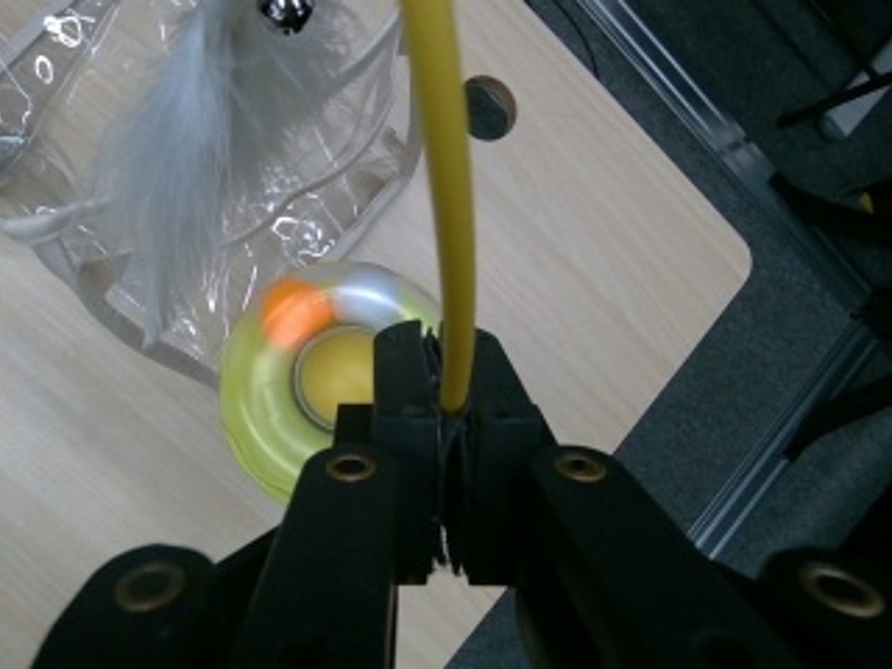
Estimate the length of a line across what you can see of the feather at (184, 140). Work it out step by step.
Real span ≈ 10.0 cm
Endpoints: (131, 110), (264, 186)
Apparent span = √((264 − 131)² + (186 − 110)²) = 153 px
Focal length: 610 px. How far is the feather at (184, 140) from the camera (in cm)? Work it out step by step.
Distance = focal length × real span / apparent span = 610 × 10.0 / 153 = 39.9 cm
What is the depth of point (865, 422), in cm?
130.1
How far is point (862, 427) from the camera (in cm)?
130.0
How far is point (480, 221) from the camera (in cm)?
44.7
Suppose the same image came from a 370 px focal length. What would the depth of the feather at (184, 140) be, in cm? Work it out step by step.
Distance = focal length × real span / apparent span = 370 × 10.0 / 153 = 24.2 cm
